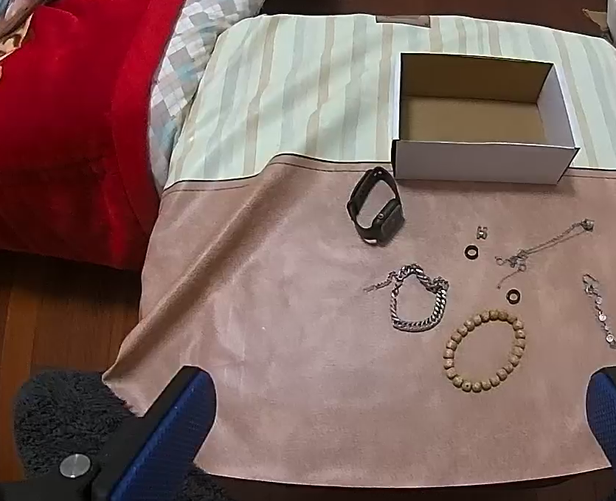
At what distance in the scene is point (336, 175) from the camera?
0.470 meters

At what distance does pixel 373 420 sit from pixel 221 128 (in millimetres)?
355

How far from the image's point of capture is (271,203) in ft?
1.490

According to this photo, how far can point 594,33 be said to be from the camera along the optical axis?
3.518 ft

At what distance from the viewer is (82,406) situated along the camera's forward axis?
36.8cm

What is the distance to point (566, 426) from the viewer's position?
33.7 cm

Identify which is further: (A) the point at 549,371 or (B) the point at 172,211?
(B) the point at 172,211

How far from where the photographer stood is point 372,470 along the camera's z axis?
35.7 centimetres

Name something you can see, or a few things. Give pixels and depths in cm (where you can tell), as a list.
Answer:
- cloth-covered table (277, 313): 42.4 cm
- wooden bead bracelet (484, 351)
- black watch (375, 206): 45.1 cm
- empty white cardboard box (482, 161): 40.6 cm
- silver link bracelet (603, 314)
- silver chain bracelet (417, 305)

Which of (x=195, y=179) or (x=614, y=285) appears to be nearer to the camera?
(x=614, y=285)

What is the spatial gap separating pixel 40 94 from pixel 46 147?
0.079 metres

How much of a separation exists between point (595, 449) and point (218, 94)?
571 mm

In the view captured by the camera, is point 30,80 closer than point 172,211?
No

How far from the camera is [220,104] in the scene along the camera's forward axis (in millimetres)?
530

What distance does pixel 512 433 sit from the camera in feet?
1.136

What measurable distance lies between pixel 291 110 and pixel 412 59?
15.1 centimetres

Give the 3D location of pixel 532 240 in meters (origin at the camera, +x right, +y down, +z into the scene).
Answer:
(0.221, -0.009, 0.410)

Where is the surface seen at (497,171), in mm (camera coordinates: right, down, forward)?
(188, -79, 418)
